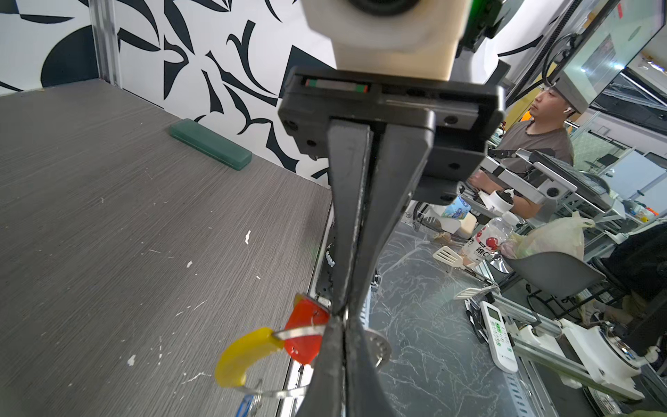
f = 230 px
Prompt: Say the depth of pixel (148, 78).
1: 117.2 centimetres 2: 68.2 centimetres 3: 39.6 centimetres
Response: 2

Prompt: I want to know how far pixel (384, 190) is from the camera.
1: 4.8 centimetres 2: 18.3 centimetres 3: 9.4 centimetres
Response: 3

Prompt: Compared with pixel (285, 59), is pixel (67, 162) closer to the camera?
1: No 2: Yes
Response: 2

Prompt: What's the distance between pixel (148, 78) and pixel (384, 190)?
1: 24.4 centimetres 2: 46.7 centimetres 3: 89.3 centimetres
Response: 3

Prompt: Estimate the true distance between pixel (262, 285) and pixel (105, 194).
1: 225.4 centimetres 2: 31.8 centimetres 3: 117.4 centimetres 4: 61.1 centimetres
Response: 2

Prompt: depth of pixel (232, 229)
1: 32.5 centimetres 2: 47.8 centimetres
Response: 2

